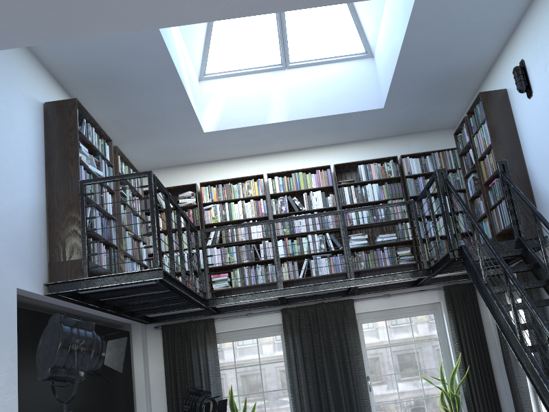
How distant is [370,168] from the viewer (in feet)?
26.5

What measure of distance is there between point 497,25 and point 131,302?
14.6ft

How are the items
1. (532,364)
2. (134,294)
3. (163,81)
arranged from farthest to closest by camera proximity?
1. (163,81)
2. (134,294)
3. (532,364)

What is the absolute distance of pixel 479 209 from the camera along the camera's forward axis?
277 inches

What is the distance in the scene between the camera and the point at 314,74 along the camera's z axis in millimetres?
7593

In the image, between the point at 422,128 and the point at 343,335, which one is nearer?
the point at 343,335

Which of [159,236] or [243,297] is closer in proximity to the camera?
[159,236]

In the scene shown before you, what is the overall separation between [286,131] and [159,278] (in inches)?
136

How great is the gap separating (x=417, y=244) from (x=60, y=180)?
13.2 feet

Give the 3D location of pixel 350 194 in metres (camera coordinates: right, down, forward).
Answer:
(1.00, -0.15, 7.99)

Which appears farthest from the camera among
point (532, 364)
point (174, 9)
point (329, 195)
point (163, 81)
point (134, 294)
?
point (329, 195)

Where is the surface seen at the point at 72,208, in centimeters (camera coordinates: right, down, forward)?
(-169, 2, 514)

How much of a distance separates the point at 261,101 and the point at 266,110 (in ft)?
0.44

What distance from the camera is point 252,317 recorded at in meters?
7.89

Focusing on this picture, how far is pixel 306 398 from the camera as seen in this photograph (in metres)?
7.50

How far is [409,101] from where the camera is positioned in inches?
289

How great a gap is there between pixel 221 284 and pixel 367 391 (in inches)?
88.6

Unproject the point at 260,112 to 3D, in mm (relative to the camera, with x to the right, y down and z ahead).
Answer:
(-177, -1152, 7500)

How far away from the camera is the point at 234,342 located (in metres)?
7.96

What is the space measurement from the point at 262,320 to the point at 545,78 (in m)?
4.42

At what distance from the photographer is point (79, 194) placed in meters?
5.17

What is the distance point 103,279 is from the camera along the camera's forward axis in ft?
16.1

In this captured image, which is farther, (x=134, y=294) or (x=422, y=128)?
(x=422, y=128)
